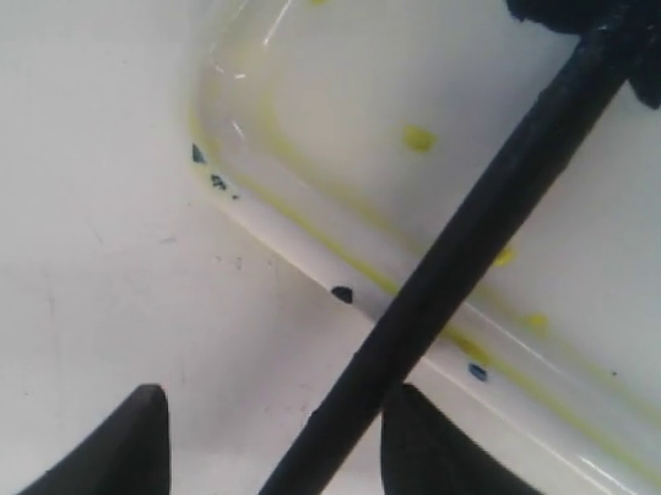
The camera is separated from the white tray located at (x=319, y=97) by 6.0 inches.
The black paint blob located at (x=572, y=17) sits 4.5 inches from the gripper's fingertips.
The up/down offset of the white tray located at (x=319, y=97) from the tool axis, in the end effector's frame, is 2.3 inches up.
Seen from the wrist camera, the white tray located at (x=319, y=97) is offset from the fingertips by 0.5 inches to the right.
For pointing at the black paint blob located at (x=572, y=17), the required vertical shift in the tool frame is up.
